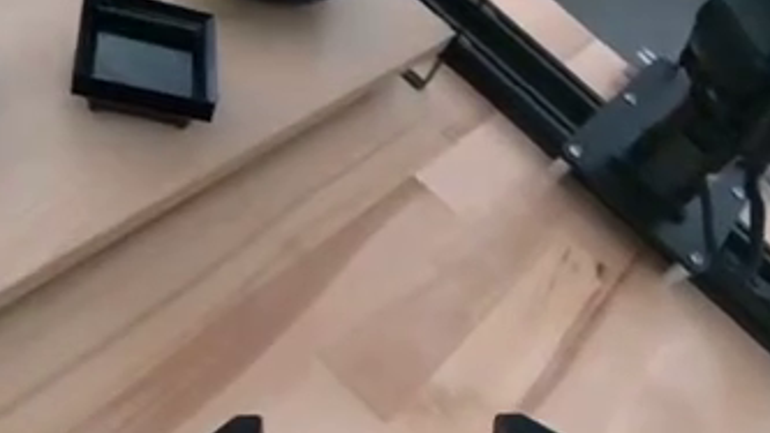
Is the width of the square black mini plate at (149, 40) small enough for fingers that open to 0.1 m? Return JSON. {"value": true}
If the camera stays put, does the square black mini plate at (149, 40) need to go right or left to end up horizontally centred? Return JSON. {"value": "right"}
